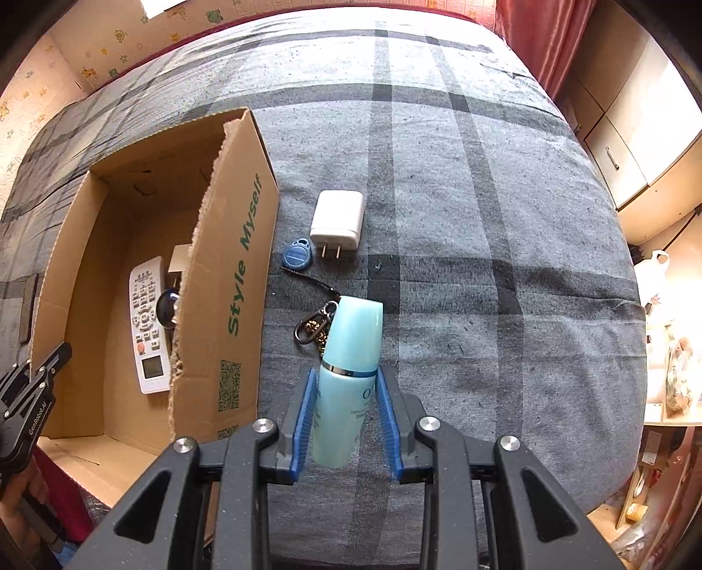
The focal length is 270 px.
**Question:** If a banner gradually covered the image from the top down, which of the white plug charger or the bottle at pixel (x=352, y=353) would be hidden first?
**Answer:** the white plug charger

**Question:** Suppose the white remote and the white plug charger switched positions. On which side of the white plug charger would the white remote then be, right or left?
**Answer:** right

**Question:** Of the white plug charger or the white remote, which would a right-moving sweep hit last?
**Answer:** the white plug charger

